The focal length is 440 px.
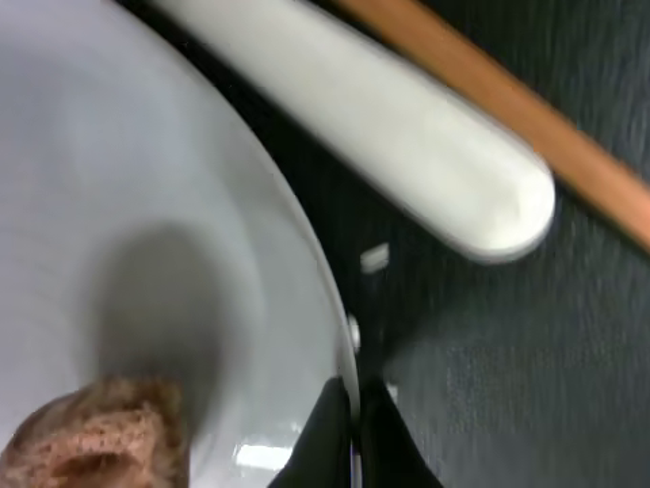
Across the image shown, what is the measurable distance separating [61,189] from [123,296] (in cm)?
2.8

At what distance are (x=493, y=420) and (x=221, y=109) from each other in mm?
96

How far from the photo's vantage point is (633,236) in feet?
0.279

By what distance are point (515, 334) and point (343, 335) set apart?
39 millimetres

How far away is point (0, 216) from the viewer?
0.109 meters

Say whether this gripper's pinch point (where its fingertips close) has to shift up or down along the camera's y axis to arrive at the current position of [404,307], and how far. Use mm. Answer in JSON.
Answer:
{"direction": "up", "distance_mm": 19}

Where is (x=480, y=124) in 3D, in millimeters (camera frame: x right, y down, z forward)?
(30, -23, 82)

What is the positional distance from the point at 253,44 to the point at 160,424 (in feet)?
0.276

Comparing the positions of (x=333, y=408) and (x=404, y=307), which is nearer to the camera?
(x=333, y=408)

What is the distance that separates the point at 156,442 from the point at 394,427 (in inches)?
2.31

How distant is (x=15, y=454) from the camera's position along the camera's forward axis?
10.1 cm

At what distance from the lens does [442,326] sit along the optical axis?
0.329 feet

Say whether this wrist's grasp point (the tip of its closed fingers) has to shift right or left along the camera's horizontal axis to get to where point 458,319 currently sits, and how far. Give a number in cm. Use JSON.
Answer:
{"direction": "right", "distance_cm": 2.4}

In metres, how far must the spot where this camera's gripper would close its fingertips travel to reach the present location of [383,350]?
0.015

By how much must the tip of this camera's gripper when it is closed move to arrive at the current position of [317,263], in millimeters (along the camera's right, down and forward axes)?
(-8, -30, 4)

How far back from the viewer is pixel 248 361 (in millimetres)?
108

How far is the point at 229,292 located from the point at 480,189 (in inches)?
2.39

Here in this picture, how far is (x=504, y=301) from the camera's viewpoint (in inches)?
3.76

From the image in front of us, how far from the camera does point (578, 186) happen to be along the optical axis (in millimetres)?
84

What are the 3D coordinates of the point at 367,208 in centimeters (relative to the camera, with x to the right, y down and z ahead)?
(1.0, -0.8, 9.6)

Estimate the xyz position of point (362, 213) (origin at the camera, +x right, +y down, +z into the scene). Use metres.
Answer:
(0.008, -0.007, 0.096)

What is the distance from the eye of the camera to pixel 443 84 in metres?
0.083

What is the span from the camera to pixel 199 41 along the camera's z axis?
9.1 cm

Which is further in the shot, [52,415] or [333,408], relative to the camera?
[52,415]
